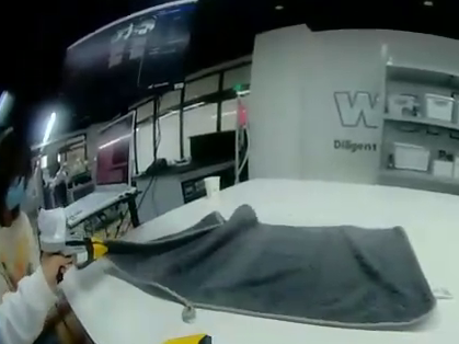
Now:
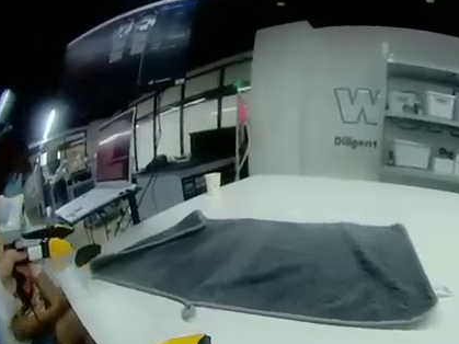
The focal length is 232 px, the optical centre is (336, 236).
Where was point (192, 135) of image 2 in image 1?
[191, 138]
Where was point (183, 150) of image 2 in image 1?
[183, 154]
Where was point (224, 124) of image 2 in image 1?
[223, 128]
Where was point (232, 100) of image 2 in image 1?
[232, 104]
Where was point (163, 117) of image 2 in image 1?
[163, 121]
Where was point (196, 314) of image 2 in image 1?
[196, 316]
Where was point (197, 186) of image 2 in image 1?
[197, 190]
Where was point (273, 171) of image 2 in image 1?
[272, 174]
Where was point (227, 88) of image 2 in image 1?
[226, 92]
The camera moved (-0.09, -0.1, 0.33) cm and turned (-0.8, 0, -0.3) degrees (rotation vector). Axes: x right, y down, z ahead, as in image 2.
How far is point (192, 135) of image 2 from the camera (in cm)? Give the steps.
In image 1: (191, 138)
Lens distortion: too large to triangulate
Estimated depth ≈ 304.8 cm
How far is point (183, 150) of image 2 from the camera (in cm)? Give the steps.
In image 1: (183, 154)
Lens distortion: too large to triangulate
Estimated depth ≈ 351.2 cm
